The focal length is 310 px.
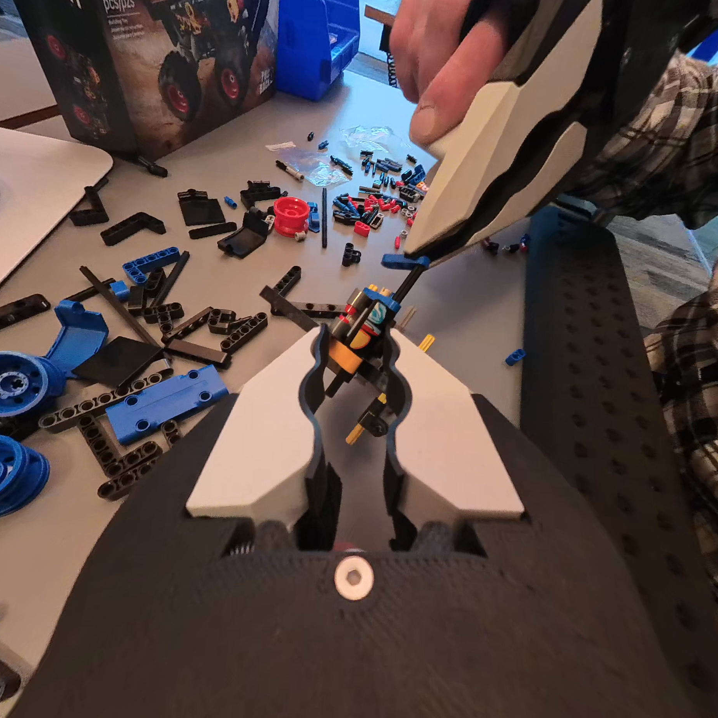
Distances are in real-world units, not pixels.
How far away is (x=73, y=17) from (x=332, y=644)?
38.2cm

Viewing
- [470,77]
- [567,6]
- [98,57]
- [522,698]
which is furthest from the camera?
[98,57]

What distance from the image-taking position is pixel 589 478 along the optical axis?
0.591 ft

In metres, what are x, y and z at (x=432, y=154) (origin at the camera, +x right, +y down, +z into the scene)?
(0.032, -0.091, 0.139)

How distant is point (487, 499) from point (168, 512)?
0.212ft

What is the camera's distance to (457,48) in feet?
0.415

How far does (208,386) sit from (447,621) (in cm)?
16.9

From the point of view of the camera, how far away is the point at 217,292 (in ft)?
0.751

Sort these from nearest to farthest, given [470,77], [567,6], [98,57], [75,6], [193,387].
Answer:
[567,6]
[470,77]
[193,387]
[75,6]
[98,57]

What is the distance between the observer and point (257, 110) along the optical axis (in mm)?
412

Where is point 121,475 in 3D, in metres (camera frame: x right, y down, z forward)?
(-0.113, 0.055, 0.146)

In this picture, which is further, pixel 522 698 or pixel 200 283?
pixel 200 283

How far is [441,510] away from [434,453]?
0.014 meters

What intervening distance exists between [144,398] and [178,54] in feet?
1.039

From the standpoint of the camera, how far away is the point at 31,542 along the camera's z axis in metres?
0.132

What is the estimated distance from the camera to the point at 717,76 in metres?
0.248

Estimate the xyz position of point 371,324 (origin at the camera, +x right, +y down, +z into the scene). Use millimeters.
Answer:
(5, -14, 133)

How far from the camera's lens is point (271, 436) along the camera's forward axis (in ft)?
0.258

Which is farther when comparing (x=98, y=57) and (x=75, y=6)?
(x=98, y=57)

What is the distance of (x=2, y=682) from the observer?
0.343ft

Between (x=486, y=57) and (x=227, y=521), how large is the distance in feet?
0.582

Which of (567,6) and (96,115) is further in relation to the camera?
(96,115)

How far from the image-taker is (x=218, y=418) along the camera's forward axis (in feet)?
0.276
